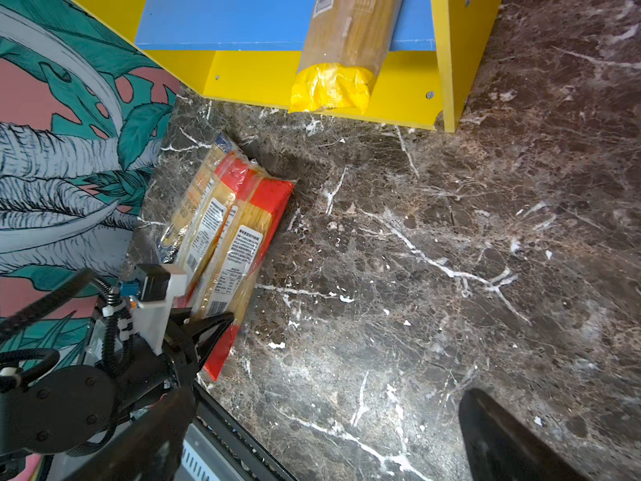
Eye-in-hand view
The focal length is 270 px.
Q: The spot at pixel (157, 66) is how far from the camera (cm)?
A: approx. 63.8 cm
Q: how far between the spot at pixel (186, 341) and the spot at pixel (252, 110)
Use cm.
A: approx. 39.2 cm
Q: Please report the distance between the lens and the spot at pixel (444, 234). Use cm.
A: approx. 33.0 cm
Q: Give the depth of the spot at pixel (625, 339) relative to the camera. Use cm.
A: approx. 24.5 cm
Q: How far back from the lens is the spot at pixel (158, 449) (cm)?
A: approx. 7.6 cm
